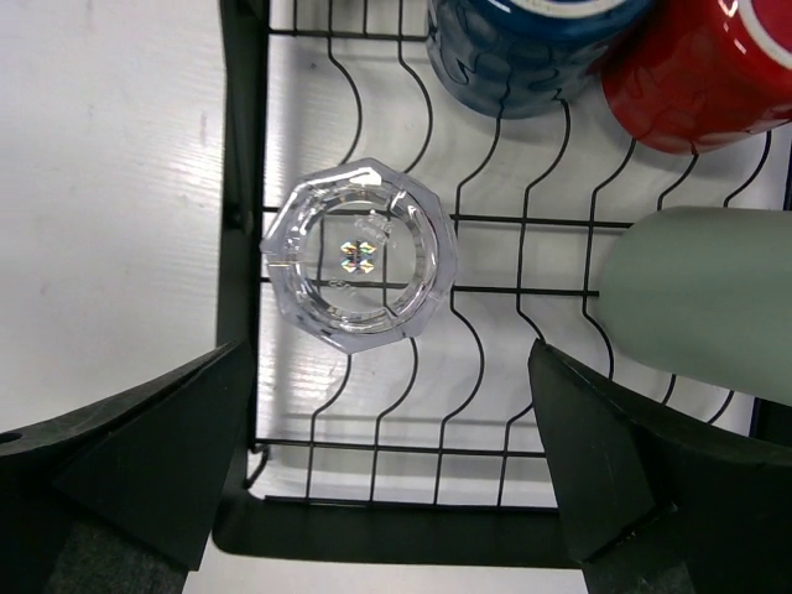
The green tumbler seen at <697, 285> is located 12.4 cm from the end effector's fingertips.
The approach depth from the fingertips to the navy mug seen at <507, 56> is about 10.7 cm.
In the left-right direction, the navy mug seen at <507, 56> is displaced from the claw by 4.3 cm to the right.
